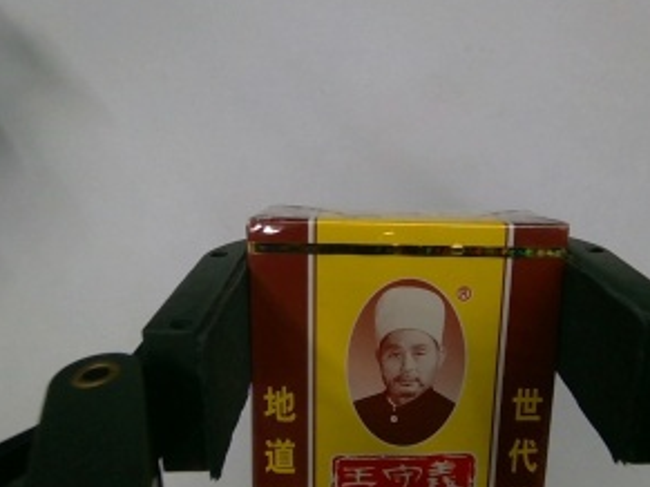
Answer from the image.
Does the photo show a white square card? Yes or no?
No.
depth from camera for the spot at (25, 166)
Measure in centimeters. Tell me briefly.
The camera is 24 centimeters from the spot at (25, 166).
